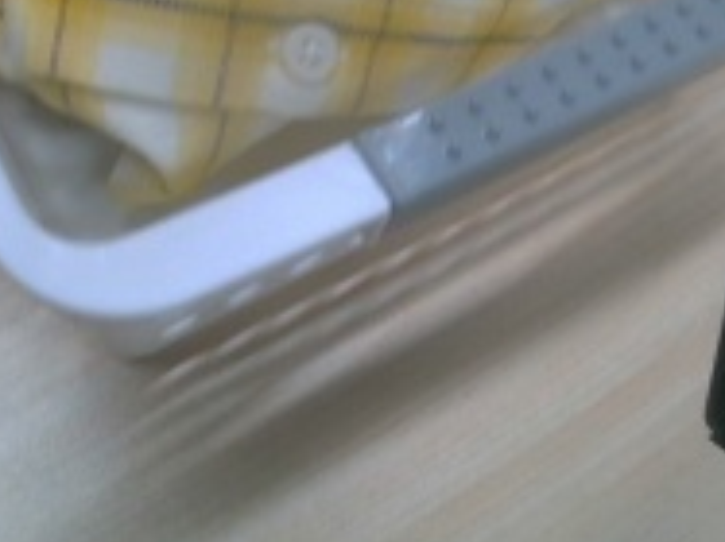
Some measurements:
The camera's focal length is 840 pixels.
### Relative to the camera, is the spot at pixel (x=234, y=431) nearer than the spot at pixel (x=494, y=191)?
yes

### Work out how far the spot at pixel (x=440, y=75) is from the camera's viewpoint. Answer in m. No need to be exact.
roughly 0.17 m

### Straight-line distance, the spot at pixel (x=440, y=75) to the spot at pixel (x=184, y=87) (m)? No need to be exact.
roughly 0.05 m

